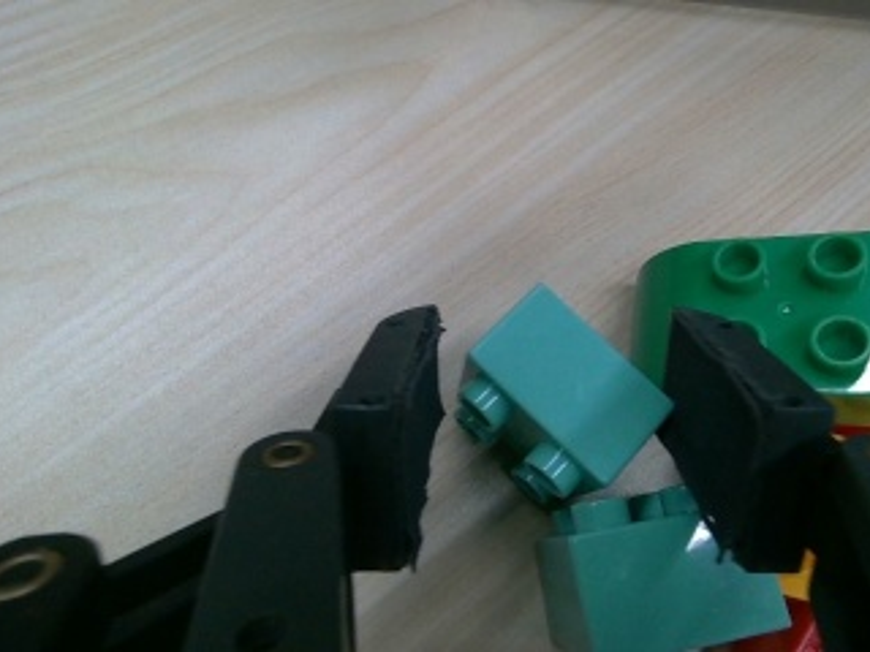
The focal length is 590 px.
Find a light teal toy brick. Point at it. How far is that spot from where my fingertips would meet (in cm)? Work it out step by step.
Where the fingertips would meet: pixel (553, 365), depth ~ 11.4 cm
Light teal toy brick: pixel (555, 400), depth ~ 8.6 cm
Forward = object depth - fingertip depth = 8.6 - 11.4 = -2.8 cm
Right of the fingertips ~ -0.2 cm
Down from the fingertips ~ 0.3 cm
Total distance = sqrt(forward**2 + right**2 + down**2) = sqrt((-2.8)**2 + (-0.2)**2 + 0.3**2) = 2.8 cm
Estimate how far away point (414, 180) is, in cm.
14.6
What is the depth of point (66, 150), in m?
0.137
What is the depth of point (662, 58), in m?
0.170
